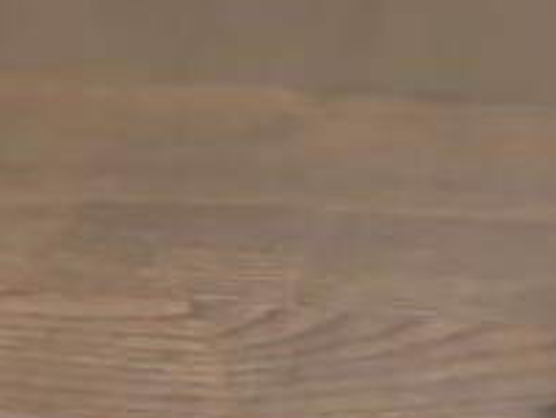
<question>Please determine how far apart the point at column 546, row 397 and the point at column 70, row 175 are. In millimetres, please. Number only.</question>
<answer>288</answer>
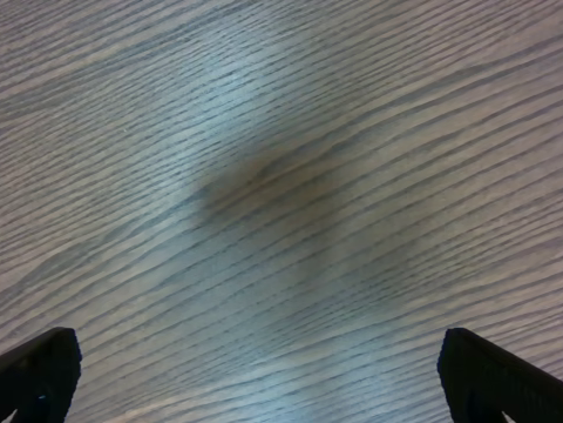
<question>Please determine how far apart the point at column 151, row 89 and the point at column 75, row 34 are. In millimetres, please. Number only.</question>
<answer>51</answer>
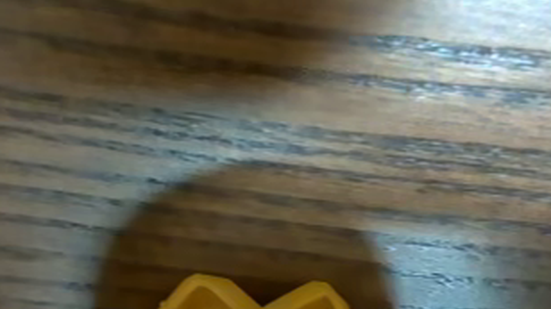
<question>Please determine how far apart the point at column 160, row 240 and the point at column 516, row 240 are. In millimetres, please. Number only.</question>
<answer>46</answer>
